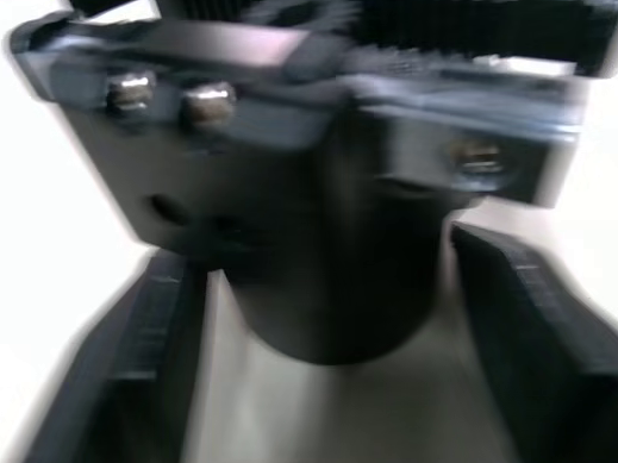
**farther from camera: the point at (112, 185) than the point at (481, 381)? Yes or no?**
No.

**What's the distance to the point at (242, 268) from the camera position? In millimeters, please.**
69

**From this vantage point, how far off is the point at (329, 4)? In millimeters, please.**
61

